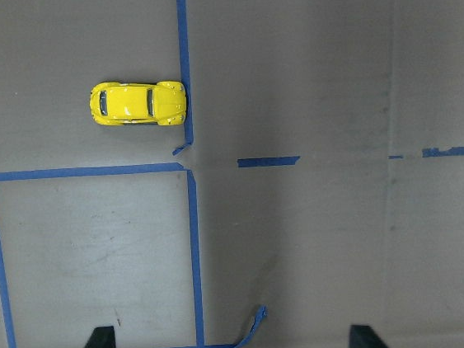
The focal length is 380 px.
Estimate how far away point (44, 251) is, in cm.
47.5
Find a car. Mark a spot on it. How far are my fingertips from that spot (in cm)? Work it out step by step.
Where the fingertips would meet: pixel (234, 329), depth ≈ 16.0 cm
Car: pixel (117, 104), depth ≈ 40.8 cm
Ahead = object depth − fingertip depth = 40.8 − 16.0 = 24.8 cm
Right of the fingertips ≈ -10.7 cm
Down from the fingertips ≈ -15.0 cm
Straight-line distance = √(ahead² + right² + down²) = √(24.8² + (-10.7)² + (-15.0)²) = 30.9 cm
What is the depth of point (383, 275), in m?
0.491
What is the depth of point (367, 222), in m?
0.478
